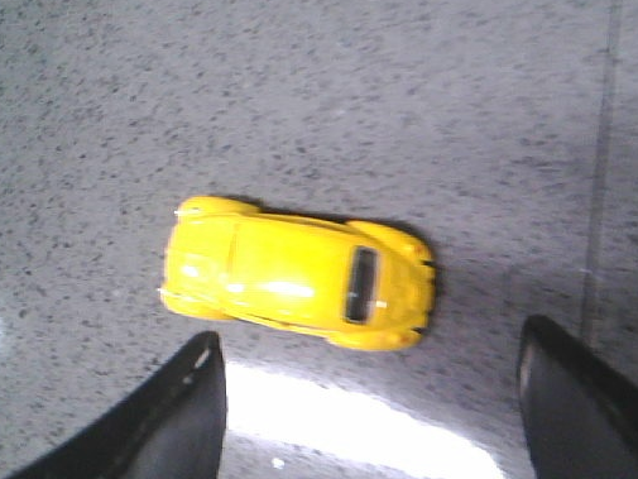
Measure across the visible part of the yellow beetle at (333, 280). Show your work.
Physical size ~ 10.3 cm
Endpoints: (165, 252), (432, 297)
Size in the image = sqrt((432 - 165)**2 + (297 - 252)**2) = 271 px
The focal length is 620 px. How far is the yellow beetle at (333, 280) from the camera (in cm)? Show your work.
Depth = focal length * physical size / size in the image = 620 * 10.3 / 271 = 23.6 cm
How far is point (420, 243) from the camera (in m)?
0.236
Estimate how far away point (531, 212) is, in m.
0.238
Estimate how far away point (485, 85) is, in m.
0.252
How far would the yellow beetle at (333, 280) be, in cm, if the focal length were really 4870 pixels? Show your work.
Depth = focal length * physical size / size in the image = 4870 * 10.3 / 271 = 185.1 cm
